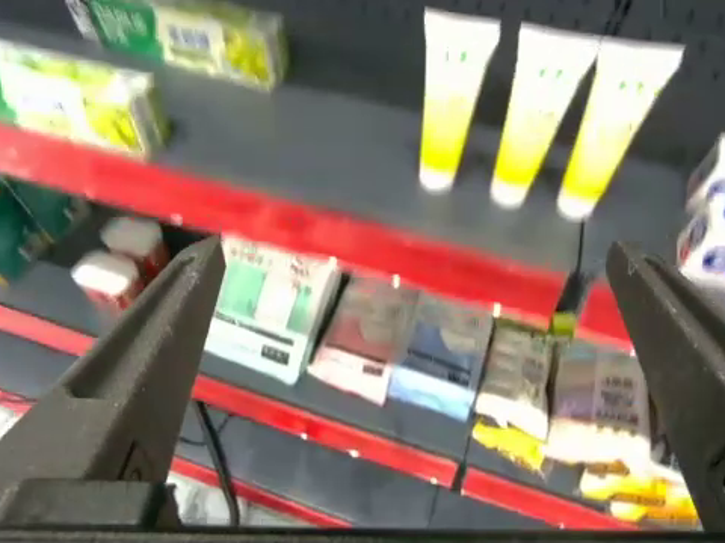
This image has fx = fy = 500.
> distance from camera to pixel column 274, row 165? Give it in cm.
39.2 centimeters
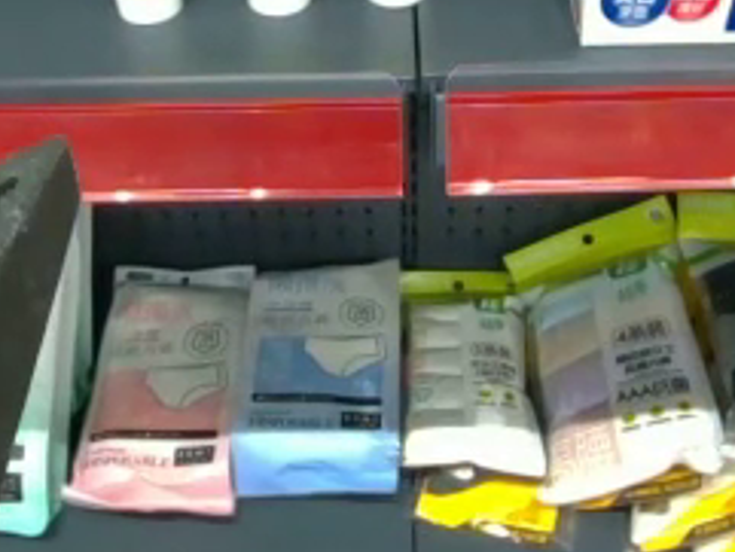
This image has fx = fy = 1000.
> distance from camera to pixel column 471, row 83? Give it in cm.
37.9 centimeters
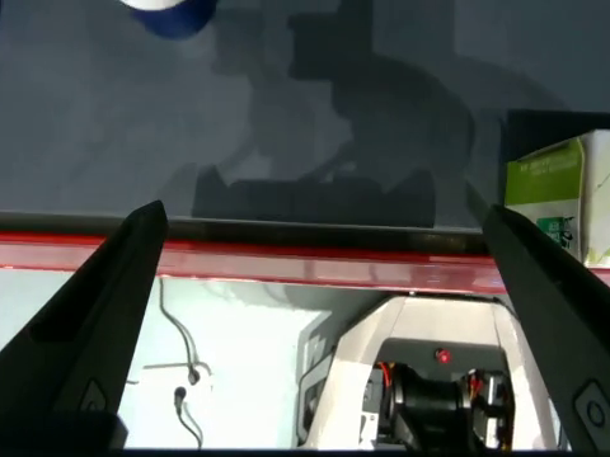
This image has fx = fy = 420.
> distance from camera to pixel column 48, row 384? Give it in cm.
6.9 centimeters
